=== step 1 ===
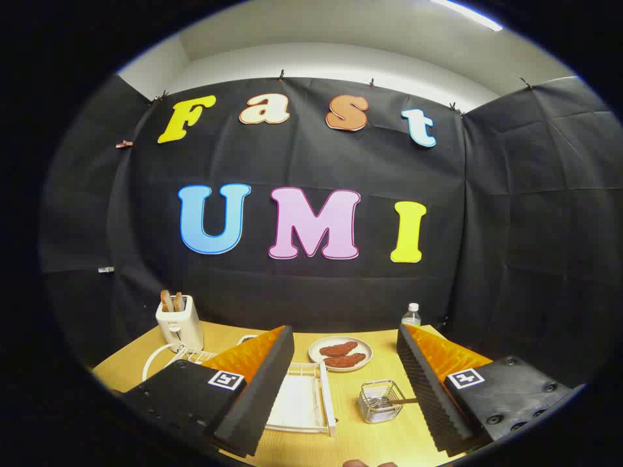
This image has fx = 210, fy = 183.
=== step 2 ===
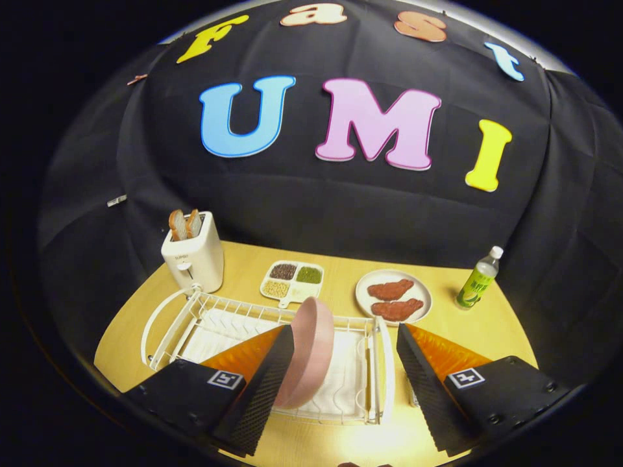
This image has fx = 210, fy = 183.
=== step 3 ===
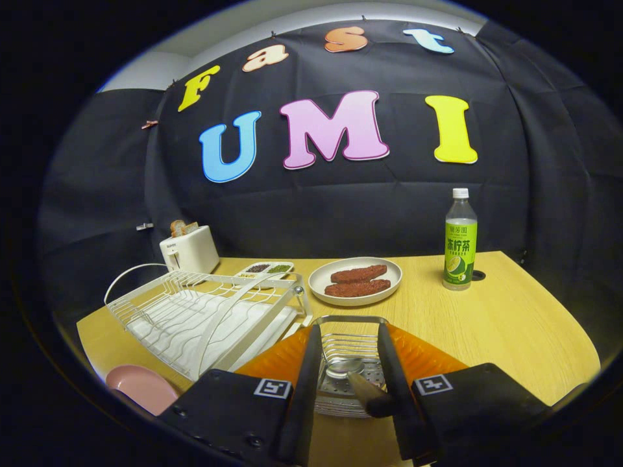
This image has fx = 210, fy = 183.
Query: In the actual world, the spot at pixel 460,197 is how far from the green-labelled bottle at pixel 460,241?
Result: 0.088 meters
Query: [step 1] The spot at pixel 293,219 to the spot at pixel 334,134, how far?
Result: 0.458 meters
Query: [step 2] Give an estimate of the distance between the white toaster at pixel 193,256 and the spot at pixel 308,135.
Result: 0.467 meters
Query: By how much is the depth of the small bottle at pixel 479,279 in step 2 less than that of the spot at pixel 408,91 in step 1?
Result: 0.518 meters
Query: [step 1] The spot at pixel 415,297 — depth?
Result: 0.846 meters
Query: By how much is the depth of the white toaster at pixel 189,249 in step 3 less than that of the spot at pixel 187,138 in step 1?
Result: 0.231 meters
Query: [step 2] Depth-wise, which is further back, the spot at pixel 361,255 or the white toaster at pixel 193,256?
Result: the spot at pixel 361,255
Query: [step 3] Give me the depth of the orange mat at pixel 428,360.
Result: 0.076 meters
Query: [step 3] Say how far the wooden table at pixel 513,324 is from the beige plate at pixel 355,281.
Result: 0.324 meters
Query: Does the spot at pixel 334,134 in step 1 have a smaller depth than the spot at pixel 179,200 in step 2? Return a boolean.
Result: false
